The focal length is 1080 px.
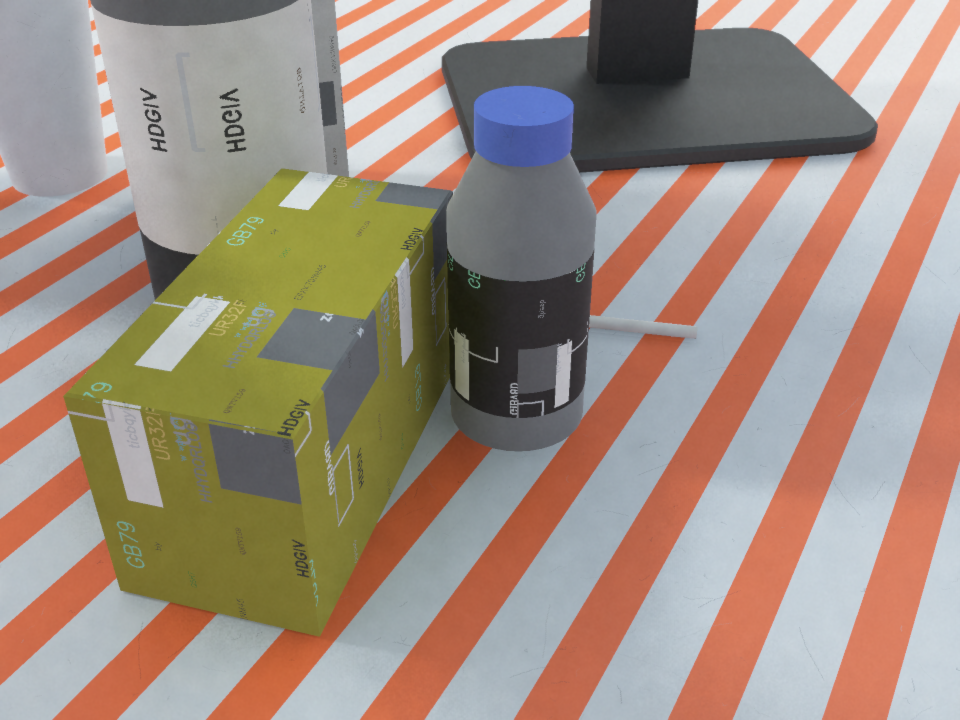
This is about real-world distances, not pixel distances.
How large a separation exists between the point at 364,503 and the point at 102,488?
7.6cm

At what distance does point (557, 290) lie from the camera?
33.8 centimetres

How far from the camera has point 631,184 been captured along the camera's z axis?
536 mm

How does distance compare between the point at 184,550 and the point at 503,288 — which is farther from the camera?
the point at 503,288

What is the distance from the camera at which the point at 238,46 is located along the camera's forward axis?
0.36m

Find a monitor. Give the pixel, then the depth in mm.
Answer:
[668,90], 607 mm

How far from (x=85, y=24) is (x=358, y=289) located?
26.8 centimetres

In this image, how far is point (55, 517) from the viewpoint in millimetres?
349

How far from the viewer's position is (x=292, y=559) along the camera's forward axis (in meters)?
0.29

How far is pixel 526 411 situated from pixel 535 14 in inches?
17.93

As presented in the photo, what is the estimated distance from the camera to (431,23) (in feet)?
2.38

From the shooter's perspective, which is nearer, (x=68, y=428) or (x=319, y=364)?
(x=319, y=364)

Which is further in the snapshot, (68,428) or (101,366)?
(68,428)

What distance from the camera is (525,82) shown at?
24.28 inches

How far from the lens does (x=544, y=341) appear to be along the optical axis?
348 millimetres

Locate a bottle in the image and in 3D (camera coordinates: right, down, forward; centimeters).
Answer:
[520, 274], at (1.2, -2.6, 33.2)

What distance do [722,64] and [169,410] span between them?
46.7 cm

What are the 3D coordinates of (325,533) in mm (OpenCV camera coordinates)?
(-43, 48, 299)

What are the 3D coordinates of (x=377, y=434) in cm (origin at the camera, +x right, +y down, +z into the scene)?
(-3.1, 2.3, 33.1)
